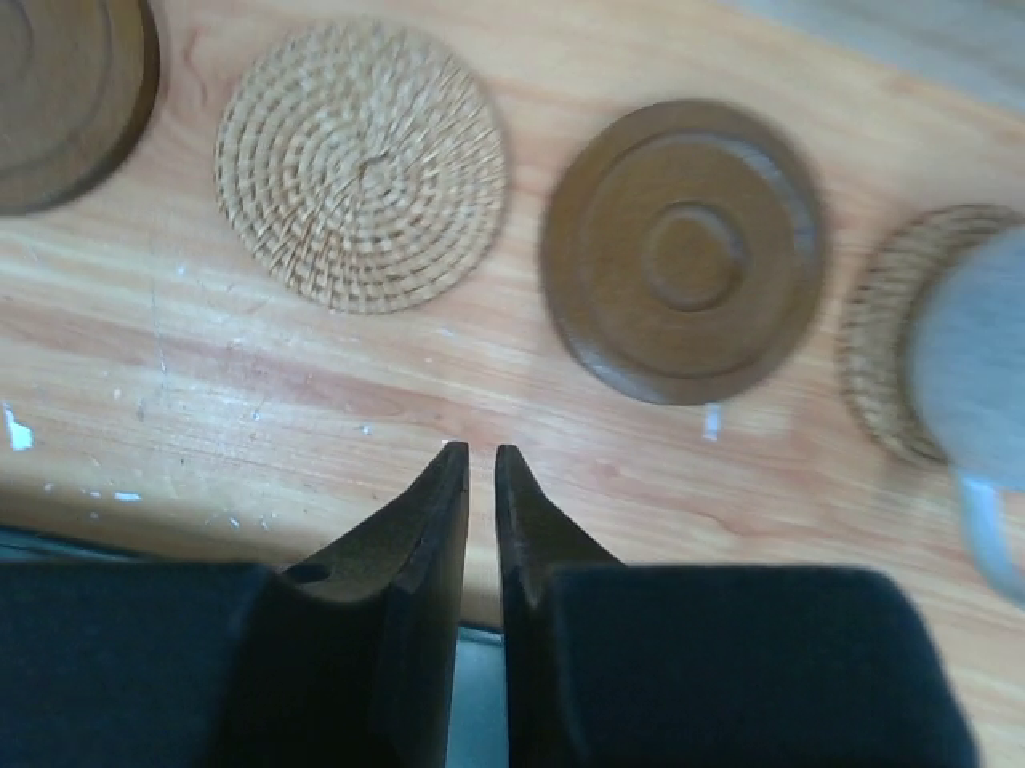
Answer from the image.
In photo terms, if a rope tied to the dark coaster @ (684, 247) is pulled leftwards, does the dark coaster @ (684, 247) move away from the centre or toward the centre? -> toward the centre
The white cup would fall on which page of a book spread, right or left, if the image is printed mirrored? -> left
